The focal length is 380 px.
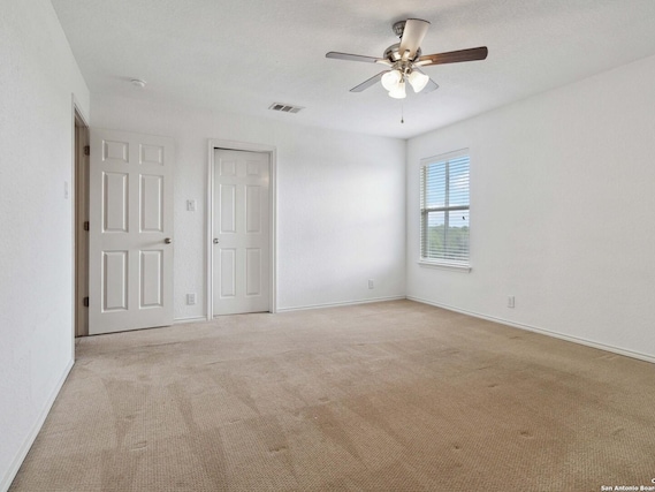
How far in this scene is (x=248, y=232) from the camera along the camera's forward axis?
484cm

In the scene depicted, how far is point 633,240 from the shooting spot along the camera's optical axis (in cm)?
320

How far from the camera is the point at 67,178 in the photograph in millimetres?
2793

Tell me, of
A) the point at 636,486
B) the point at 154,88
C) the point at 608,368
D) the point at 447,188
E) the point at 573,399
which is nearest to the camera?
the point at 636,486

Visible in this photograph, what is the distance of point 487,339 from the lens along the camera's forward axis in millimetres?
3729

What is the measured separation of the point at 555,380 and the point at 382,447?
161 cm

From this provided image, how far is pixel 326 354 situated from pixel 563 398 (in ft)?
5.81

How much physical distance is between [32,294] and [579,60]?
13.9 feet

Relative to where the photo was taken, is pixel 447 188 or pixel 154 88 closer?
pixel 154 88

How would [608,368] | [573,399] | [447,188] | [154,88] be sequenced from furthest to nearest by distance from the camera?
1. [447,188]
2. [154,88]
3. [608,368]
4. [573,399]

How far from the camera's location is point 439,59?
2.51m

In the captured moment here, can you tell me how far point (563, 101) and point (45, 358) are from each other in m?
4.73

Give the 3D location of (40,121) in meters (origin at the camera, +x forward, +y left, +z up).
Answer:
(2.14, 1.62, 0.70)

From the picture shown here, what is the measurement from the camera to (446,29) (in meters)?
2.66

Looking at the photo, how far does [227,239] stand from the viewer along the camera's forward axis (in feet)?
15.5

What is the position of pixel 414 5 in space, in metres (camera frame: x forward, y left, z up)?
(2.36, -0.55, 1.51)

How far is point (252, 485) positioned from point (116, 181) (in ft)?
11.4

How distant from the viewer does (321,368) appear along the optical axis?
2.97 meters

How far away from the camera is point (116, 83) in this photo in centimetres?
368

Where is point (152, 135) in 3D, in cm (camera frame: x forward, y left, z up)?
(412, 190, 120)

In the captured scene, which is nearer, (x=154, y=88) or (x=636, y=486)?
(x=636, y=486)

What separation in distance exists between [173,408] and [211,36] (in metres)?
2.59

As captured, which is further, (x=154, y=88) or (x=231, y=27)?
(x=154, y=88)
